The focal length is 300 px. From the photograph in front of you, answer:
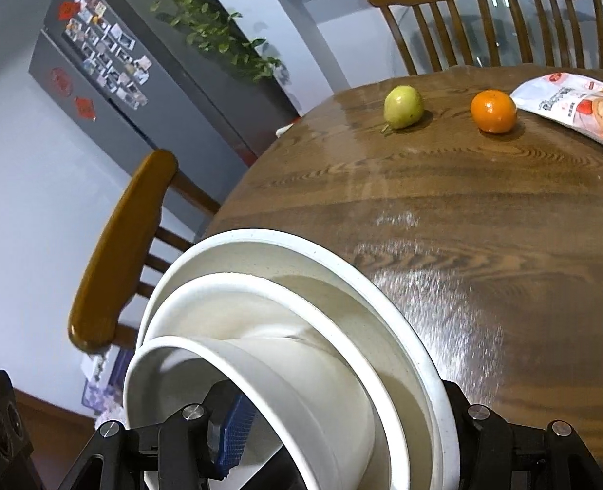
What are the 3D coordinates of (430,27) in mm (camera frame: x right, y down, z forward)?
(439, -825, 819)

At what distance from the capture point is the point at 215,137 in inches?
43.44

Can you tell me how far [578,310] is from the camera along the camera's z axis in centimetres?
15.5

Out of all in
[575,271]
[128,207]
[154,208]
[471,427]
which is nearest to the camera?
[471,427]

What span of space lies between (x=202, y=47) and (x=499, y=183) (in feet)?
3.744

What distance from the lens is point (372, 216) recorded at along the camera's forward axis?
0.322 m

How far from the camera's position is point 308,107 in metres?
1.358

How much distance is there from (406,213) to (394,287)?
0.086 metres

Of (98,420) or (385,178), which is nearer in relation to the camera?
(385,178)

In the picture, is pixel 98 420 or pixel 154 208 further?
pixel 98 420

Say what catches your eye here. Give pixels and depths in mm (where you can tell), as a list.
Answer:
- snack bag (595, 111)
- green pear (402, 100): 350 mm
- plate (386, 304)

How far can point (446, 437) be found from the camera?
0.054 m

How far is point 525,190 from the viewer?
237 millimetres

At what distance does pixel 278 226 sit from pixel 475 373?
0.959ft

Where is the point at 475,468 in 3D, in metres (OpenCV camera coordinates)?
(0.038, 0.049, 0.045)

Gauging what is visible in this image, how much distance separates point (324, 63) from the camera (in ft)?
3.862

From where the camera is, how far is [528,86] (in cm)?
29.7

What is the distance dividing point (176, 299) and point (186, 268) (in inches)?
0.56
